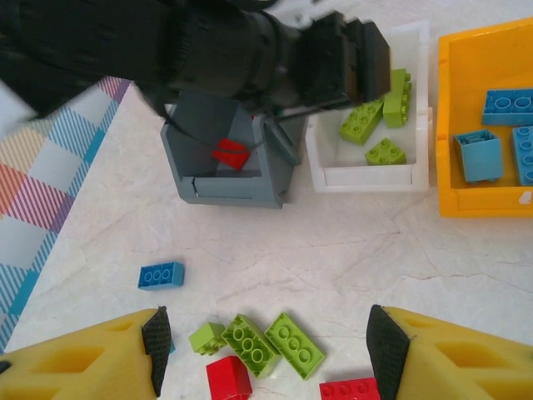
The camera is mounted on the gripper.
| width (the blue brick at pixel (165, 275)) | 34 mm |
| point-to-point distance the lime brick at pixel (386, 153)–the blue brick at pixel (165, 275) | 324 mm |
